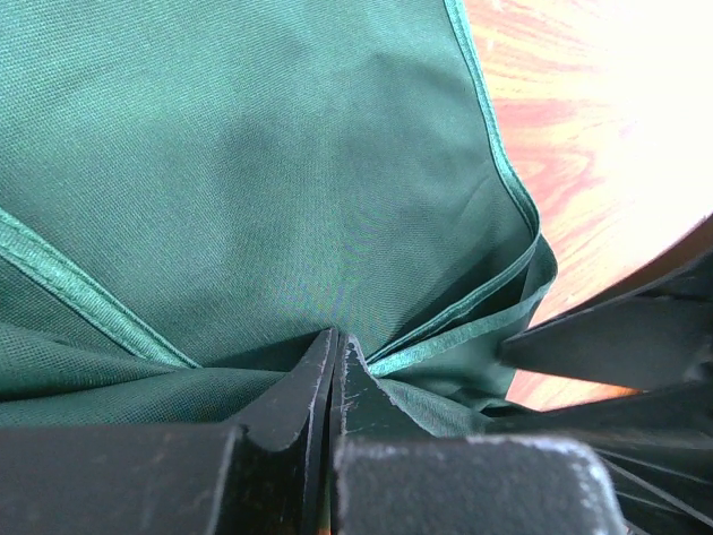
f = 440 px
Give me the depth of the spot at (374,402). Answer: 9 centimetres
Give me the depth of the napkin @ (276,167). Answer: 13 centimetres
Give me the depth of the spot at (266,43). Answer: 13 centimetres
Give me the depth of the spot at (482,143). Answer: 20 centimetres
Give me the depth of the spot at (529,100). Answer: 22 centimetres
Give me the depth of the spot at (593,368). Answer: 18 centimetres
